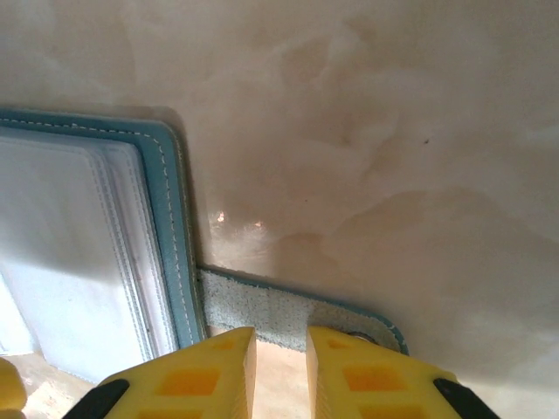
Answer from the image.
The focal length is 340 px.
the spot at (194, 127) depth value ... 8 centimeters
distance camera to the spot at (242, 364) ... 7 centimeters
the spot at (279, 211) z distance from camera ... 8 centimeters
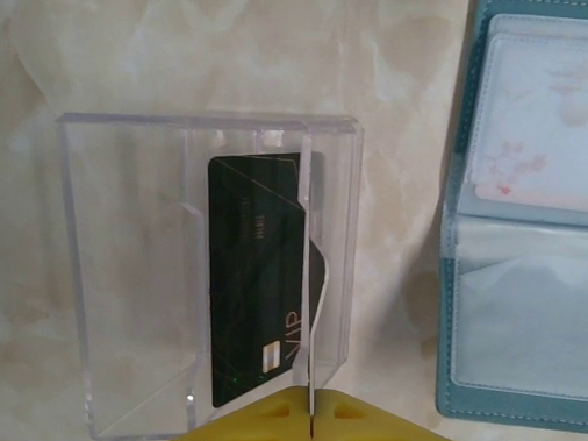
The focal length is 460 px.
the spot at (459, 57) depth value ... 17 centimeters
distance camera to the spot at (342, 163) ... 18 centimeters
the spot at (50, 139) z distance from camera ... 19 centimeters
